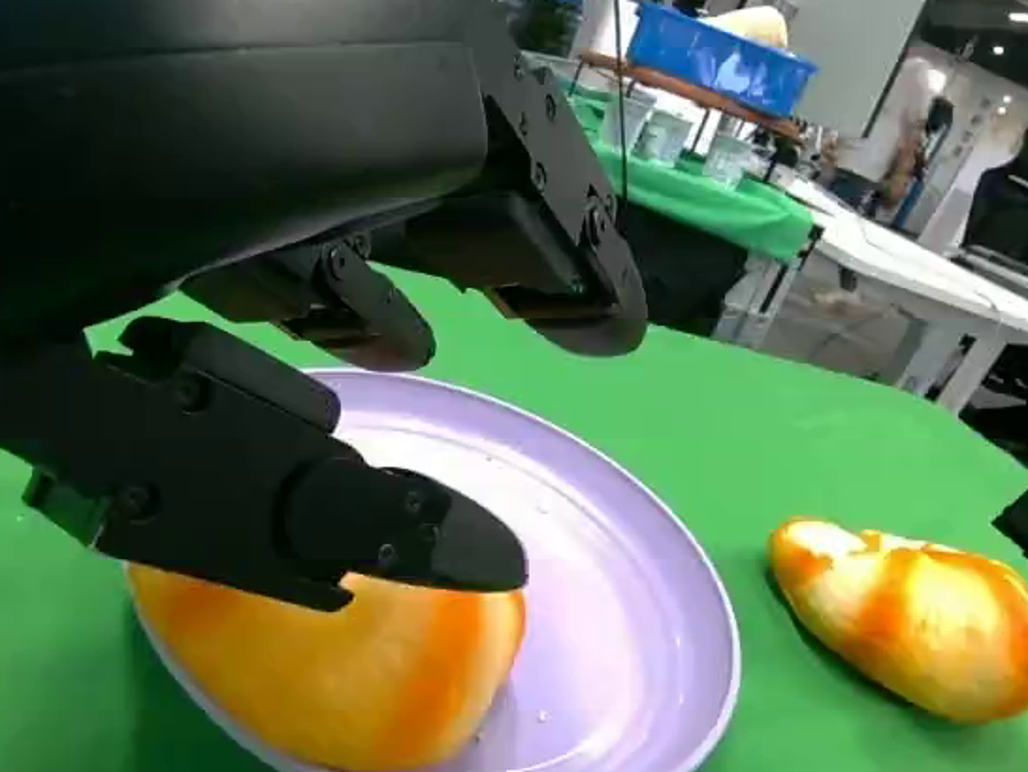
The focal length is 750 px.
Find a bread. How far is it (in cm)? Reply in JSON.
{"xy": [385, 684], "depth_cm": 15.7}
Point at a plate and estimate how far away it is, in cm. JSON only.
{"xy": [614, 703], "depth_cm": 22.7}
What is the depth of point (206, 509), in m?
0.09
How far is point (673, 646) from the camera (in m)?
0.25
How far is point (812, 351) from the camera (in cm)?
290.5
